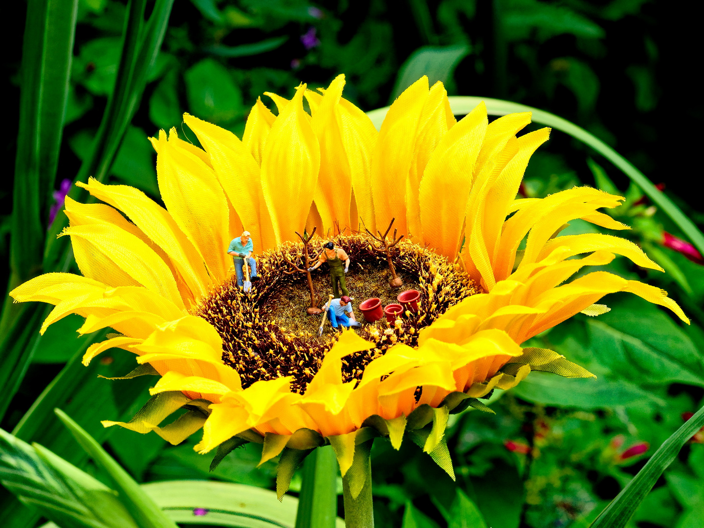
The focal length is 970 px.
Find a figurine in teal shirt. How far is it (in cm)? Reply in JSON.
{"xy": [242, 253], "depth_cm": 33.2}
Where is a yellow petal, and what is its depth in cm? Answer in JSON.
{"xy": [289, 169], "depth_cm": 34.4}
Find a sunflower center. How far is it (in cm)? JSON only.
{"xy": [288, 320], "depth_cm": 32.4}
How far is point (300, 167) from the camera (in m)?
0.345
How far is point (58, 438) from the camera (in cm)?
33.8
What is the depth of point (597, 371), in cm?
37.0
